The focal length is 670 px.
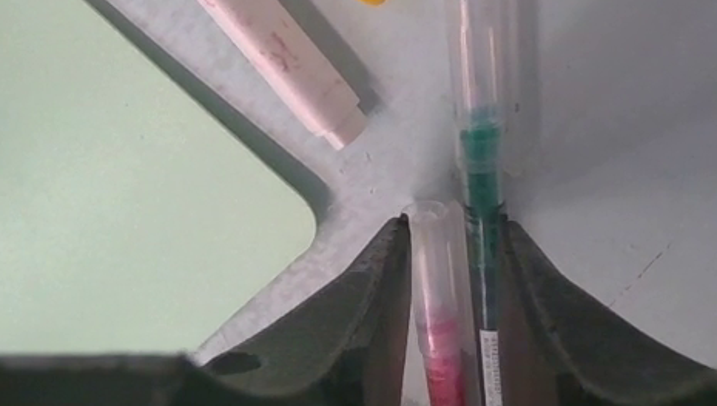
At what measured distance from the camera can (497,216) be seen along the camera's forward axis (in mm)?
152

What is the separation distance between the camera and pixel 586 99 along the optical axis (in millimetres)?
139

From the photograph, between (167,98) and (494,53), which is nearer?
(494,53)

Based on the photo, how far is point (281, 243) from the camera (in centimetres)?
17.1

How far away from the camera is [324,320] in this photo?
0.09 metres

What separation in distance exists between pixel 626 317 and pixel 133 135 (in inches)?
5.08

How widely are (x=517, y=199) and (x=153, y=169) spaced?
88mm

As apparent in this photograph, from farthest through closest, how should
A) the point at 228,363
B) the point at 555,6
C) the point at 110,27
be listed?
the point at 110,27, the point at 555,6, the point at 228,363

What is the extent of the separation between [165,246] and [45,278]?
0.123 feet

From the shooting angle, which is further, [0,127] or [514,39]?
[0,127]

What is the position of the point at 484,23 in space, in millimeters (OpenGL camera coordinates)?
(26, 37, -133)

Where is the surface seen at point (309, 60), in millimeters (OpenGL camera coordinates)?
(-10, 30, -141)

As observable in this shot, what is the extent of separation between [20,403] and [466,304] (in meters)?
0.14

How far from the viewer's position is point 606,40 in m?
0.13

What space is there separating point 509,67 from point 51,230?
0.12 metres

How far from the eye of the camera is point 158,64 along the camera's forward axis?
0.15 m

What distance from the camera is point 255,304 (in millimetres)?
183

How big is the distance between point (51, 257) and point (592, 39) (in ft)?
0.48

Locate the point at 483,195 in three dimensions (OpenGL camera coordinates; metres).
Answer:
(0.028, 0.002, -0.148)

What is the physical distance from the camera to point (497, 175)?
14.7cm

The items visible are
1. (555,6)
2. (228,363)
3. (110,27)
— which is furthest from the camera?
(110,27)

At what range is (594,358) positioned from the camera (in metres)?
0.07

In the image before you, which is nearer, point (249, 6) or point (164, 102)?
point (249, 6)
